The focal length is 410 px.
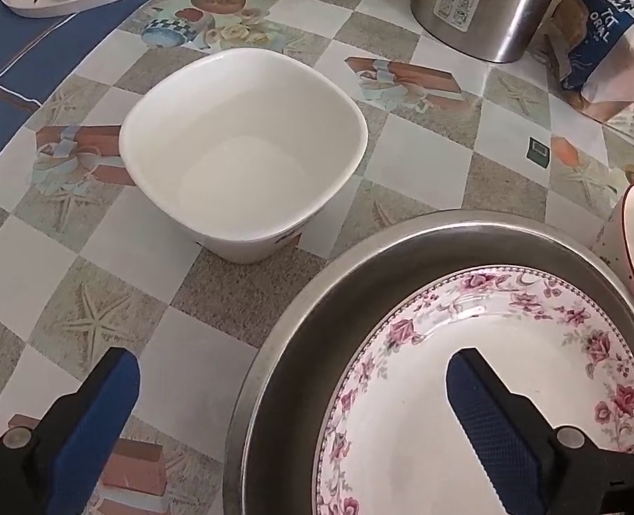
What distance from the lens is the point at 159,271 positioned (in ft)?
0.704

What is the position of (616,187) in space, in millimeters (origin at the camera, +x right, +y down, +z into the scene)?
(262, -56, 283)

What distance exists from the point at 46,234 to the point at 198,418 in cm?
14.5

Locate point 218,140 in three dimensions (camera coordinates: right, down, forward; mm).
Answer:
(-61, -73, 244)

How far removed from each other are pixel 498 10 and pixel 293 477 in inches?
14.17

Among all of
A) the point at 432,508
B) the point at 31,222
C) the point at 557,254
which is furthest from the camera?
the point at 31,222

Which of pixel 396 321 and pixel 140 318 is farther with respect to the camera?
pixel 140 318

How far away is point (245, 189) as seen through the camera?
23.7 cm

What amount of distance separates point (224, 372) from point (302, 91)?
0.153 m

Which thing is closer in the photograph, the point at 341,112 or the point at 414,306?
the point at 414,306

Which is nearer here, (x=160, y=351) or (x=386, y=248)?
(x=386, y=248)

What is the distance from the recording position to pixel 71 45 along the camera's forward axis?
0.281m

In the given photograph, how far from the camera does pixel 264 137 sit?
0.247 meters

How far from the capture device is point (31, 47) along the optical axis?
27.8cm

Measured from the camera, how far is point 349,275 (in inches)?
6.40

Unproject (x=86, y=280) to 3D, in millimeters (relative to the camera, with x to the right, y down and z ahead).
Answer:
(-130, 14, 206)

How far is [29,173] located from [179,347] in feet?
0.543

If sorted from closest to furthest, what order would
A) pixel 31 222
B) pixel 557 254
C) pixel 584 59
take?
1. pixel 557 254
2. pixel 31 222
3. pixel 584 59

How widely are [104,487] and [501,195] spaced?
29.9 centimetres

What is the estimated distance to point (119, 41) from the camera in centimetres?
28.5

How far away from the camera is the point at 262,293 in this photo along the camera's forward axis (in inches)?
8.57

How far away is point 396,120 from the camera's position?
0.275 meters

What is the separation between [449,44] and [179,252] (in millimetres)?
297
